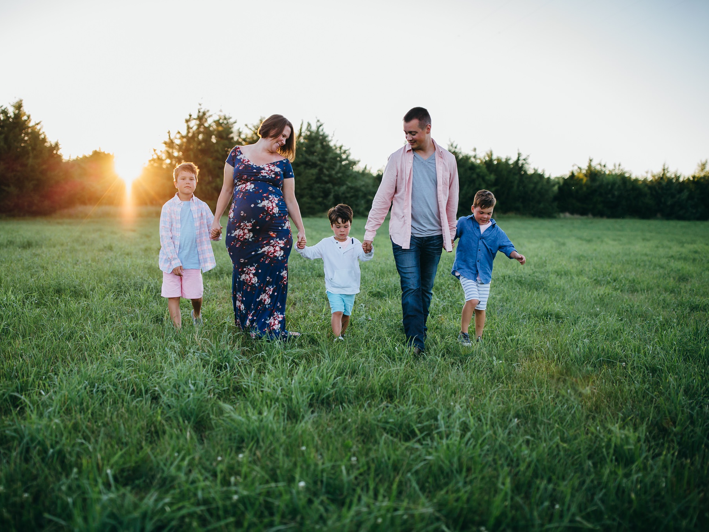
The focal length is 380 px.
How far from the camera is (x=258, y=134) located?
3911 millimetres

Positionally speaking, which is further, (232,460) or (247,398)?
(247,398)

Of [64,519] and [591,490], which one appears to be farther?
[591,490]

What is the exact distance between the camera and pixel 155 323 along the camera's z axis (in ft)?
14.2

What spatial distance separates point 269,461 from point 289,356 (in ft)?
4.47

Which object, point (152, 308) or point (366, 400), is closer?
point (366, 400)

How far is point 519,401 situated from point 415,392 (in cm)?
72

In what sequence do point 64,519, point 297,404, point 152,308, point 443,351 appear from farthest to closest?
point 152,308 > point 443,351 > point 297,404 > point 64,519

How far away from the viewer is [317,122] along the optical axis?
108 feet

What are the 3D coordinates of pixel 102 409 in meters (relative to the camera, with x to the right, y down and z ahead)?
(-1.62, 0.92, 2.39)

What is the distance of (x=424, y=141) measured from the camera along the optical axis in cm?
377

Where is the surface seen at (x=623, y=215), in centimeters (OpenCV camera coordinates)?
(2963, -563, 4384)

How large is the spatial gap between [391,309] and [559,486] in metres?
3.37

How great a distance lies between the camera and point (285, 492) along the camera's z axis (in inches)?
70.2

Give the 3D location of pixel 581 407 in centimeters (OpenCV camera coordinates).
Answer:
(157, 98, 274)

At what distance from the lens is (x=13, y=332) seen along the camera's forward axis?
358 cm

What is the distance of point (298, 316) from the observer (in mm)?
4754

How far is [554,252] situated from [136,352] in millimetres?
12233

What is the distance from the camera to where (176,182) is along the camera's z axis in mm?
4149

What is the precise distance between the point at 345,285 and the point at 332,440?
1.98 meters

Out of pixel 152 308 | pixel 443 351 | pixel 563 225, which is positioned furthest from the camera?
pixel 563 225

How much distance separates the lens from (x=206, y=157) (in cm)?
2917

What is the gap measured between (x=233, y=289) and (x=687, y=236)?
24010 millimetres
